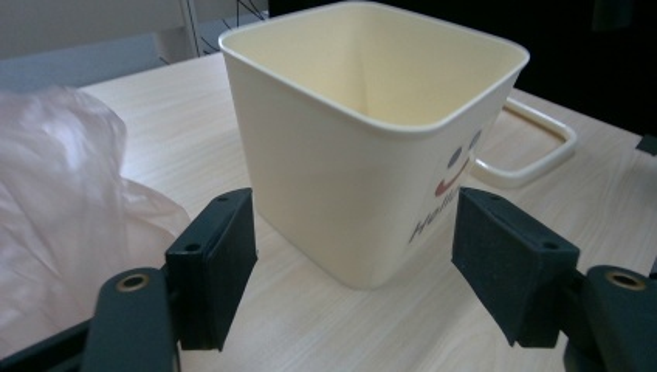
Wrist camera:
Prompt: Taking 10 cm as the threshold, is the spot at pixel <440, 34> beyond it from the camera? Reply YES or NO.
Response: YES

Prompt: What distance separates the spot at pixel <141, 130> from the camera? A rough figure will do. Reply in plain English.
Response: From the lens, the spot at pixel <141, 130> is about 38 cm away.

Prompt: Need depth of the spot at pixel <152, 126> from the camera. A rough figure will do. Reply in plain English.
Response: Relative to the camera, the spot at pixel <152, 126> sits at a depth of 39 cm.

Prompt: I need to know if the spot at pixel <126, 50> is closer than 340 cm to the camera. Reply YES or NO.
Response: YES

